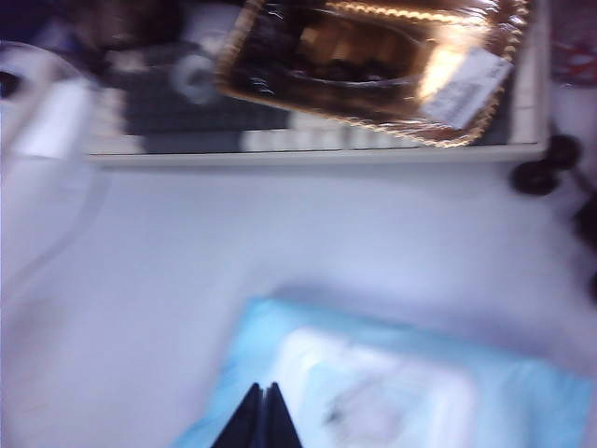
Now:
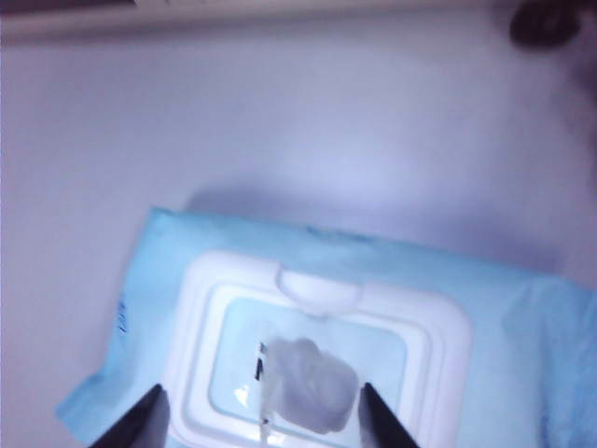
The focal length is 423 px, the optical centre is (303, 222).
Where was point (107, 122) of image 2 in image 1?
[213, 230]
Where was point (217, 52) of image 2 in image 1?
[296, 185]
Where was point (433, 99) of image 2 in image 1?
[453, 227]
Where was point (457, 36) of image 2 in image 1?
[470, 184]
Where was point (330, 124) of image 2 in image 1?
[378, 241]
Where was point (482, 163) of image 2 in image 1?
[490, 276]
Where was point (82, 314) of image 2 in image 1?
[186, 374]
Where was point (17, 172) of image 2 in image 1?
[143, 263]
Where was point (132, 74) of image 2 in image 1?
[234, 196]
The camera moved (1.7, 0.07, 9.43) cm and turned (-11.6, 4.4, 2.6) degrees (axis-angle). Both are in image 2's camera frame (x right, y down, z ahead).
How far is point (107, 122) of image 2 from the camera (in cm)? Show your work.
In image 1: (213, 230)
Lens distortion: small
Corrected for the turn = (213, 230) rotated by (11.6, -4.4, -2.6) degrees = (175, 148)
Disparity in x = 175 − 107 = 68 px
Pixels from centre = 175 − 303 = -128 px
Depth = (focal length × move right − pixels from centre × move ahead) / disparity = (423 × 1.7 − (-128) × 9.43) / 68 = (719.1 − (-1207.04)) / 68 = 1926.14 / 68 = 28.3 cm
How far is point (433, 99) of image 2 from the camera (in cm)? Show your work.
In image 1: (453, 227)
Lens distortion: small
Corrected for the turn = (453, 227) rotated by (11.6, -4.4, -2.6) degrees = (418, 135)
Disparity in y = 135 − 99 = 36 px
Pixels from centre = 135 − 222 = -87 px
Depth = (focal length × move down − pixels from centre × move ahead) / disparity = (423 × 0.07 − (-87) × 9.43) / 36 = (29.61 − (-820.41)) / 36 = 850.02 / 36 = 23.6 cm
